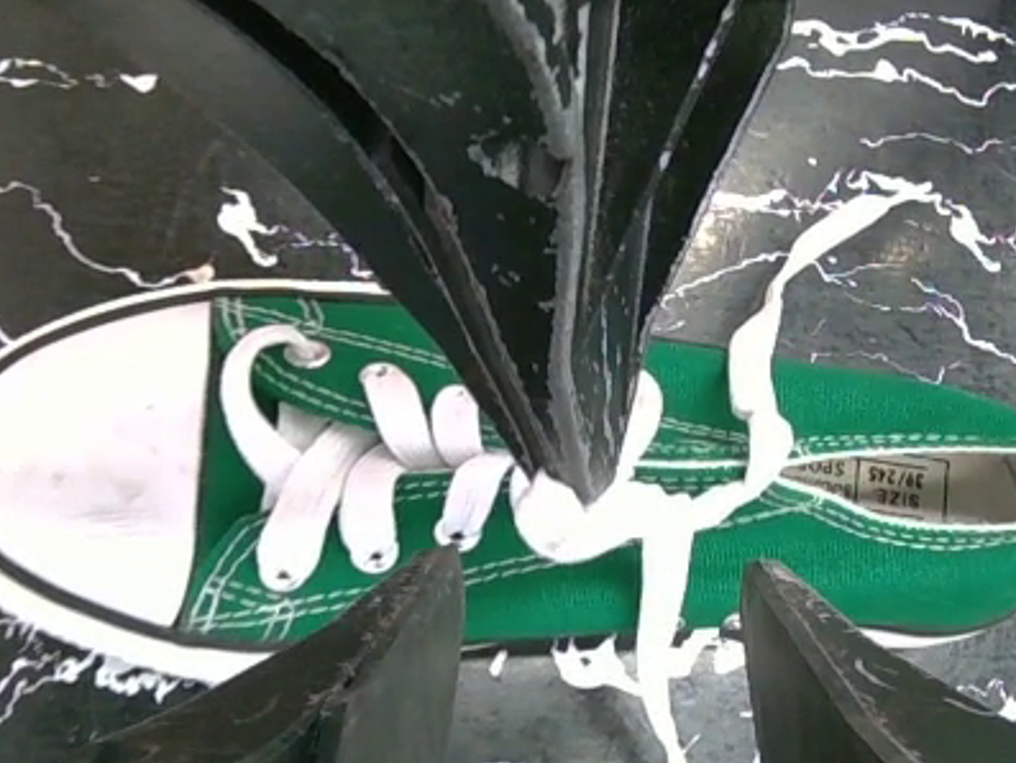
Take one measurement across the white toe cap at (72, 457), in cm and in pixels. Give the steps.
Physical size ~ 5.7 cm
Endpoints: (62, 600), (83, 327)
Size in pixels = sqrt((83 - 62)**2 + (600 - 327)**2) = 274 px
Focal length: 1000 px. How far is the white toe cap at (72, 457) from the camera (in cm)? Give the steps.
Depth = focal length * physical size / size in pixels = 1000 * 5.7 / 274 = 20.8 cm
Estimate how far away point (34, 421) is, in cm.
20.0
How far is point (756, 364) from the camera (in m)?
0.230
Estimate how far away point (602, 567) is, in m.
0.212
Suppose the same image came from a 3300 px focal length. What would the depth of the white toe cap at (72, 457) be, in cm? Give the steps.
Depth = focal length * physical size / size in pixels = 3300 * 5.7 / 274 = 68.6 cm
